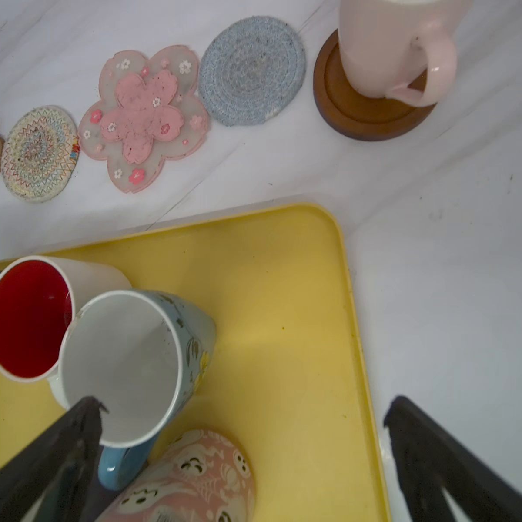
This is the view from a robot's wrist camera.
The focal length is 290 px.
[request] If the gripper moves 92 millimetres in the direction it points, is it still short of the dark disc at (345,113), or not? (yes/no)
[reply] Yes.
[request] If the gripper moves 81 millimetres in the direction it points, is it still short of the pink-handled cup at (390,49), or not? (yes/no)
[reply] Yes.
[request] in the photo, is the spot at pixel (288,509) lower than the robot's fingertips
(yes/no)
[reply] Yes.
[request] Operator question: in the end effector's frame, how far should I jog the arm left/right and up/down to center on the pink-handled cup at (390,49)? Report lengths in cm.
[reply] 9.7 centimetres to the right, 10.9 centimetres up.
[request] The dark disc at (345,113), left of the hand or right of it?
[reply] Right.
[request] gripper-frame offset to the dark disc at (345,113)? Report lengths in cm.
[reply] 9.4 centimetres to the right, 7.0 centimetres up, 21.2 centimetres forward.
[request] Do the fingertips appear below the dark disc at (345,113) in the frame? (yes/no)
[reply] Yes.
